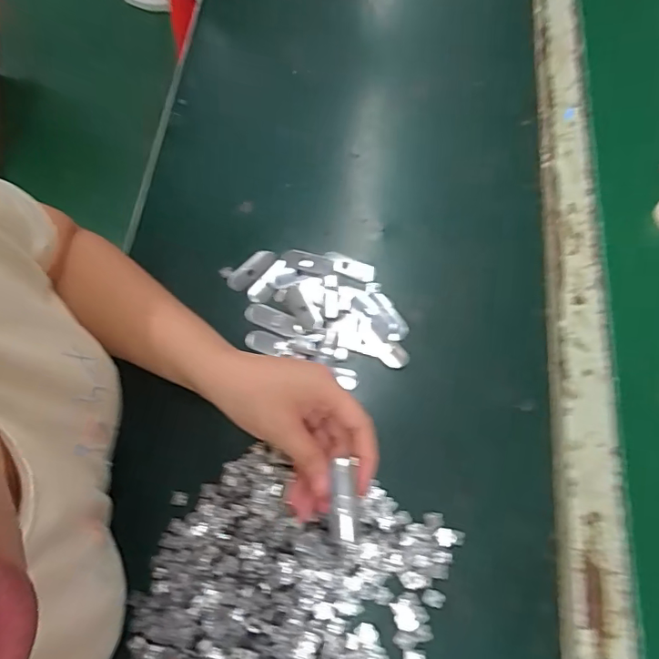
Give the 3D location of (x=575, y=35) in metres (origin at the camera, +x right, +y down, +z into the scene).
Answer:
(0.281, -0.335, 0.584)

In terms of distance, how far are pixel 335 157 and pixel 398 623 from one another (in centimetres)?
42.6

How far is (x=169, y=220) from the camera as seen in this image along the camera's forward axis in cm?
49.5

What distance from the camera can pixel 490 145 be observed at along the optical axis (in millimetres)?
534

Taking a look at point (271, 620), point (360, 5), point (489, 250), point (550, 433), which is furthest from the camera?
point (360, 5)

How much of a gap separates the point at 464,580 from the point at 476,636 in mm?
37

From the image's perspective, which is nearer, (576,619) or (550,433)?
(576,619)

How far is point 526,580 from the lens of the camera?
38.5cm

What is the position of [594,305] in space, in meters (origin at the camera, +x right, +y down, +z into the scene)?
(0.243, -0.022, 0.467)

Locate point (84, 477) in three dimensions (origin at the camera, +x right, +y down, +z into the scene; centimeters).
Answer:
(-13.9, 8.4, 29.0)

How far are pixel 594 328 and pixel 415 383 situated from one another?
172 mm

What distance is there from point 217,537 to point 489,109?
50.3 cm

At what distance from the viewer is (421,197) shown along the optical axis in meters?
0.506

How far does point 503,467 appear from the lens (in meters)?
0.416

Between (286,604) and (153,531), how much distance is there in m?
0.220

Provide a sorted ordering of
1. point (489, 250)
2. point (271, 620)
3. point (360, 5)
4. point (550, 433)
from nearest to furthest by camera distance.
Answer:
point (271, 620), point (550, 433), point (489, 250), point (360, 5)

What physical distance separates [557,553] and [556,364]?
0.504ft

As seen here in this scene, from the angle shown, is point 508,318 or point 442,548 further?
point 508,318

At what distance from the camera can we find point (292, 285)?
471 millimetres

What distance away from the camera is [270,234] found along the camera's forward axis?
0.491 m

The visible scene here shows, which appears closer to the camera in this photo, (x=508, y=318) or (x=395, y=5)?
(x=508, y=318)

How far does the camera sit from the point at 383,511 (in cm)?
39.9

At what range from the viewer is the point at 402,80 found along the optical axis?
1.882 feet
